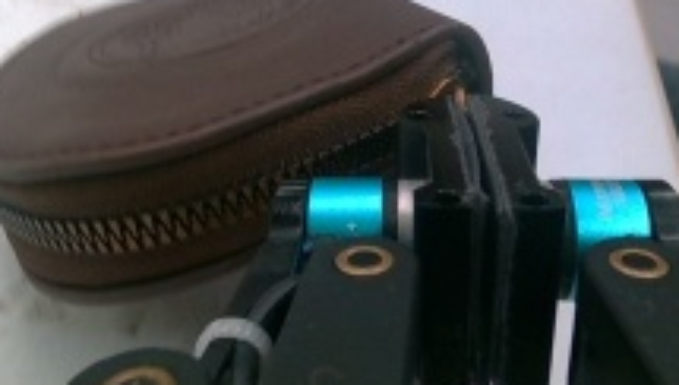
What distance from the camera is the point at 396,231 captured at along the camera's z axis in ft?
0.286

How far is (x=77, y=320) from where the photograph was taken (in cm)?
15.3

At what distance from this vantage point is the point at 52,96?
14.3 cm

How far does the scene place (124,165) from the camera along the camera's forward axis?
112mm

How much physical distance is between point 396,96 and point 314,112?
0.019m

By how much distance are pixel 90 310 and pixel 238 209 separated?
0.173 ft

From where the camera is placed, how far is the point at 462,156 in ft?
0.313

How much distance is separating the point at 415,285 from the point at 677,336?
2.5cm

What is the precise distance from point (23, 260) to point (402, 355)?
111 mm

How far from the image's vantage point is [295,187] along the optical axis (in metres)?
0.095

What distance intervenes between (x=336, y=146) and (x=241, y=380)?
0.066 meters

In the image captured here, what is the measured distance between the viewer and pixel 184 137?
113mm

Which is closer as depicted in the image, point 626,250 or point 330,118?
point 626,250

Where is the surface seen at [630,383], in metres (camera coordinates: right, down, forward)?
(0.027, 0.018, 0.063)

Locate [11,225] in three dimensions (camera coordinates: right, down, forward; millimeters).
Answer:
(-61, 6, 134)

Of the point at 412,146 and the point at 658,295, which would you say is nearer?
the point at 658,295

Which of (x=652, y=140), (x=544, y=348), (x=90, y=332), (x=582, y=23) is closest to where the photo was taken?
(x=544, y=348)

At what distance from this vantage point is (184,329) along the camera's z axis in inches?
5.97

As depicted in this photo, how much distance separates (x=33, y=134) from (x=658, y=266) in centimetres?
10.6

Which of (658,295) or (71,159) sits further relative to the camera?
(71,159)

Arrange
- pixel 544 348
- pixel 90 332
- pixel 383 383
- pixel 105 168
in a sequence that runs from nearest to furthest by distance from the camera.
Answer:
1. pixel 383 383
2. pixel 544 348
3. pixel 105 168
4. pixel 90 332

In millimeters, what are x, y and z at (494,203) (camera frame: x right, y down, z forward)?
(20, 1, 86)

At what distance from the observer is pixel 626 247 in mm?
75
